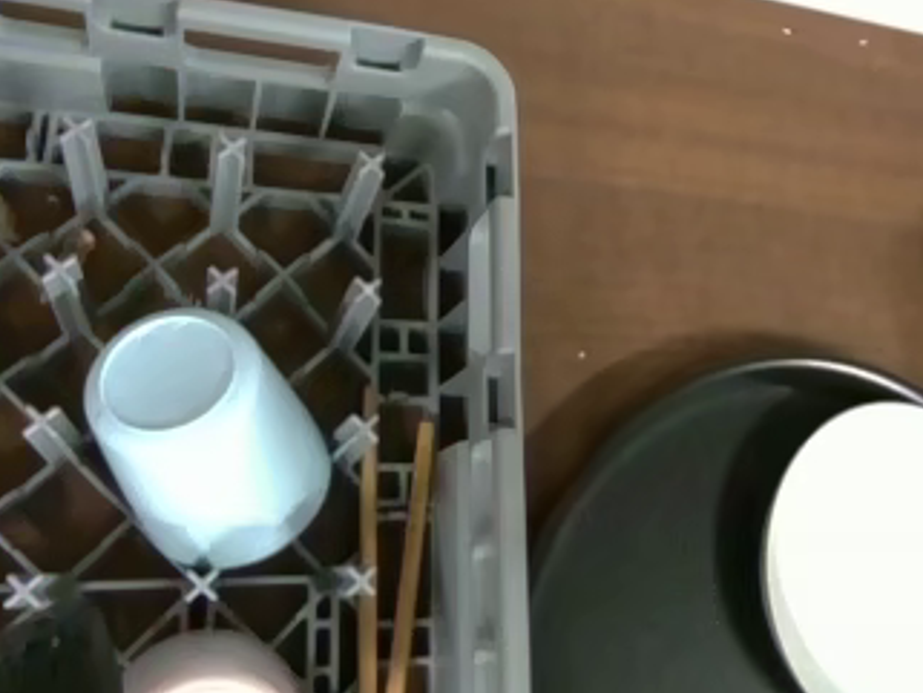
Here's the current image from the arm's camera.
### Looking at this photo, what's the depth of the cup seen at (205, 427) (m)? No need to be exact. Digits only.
0.30

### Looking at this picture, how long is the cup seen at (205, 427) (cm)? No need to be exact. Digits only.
9

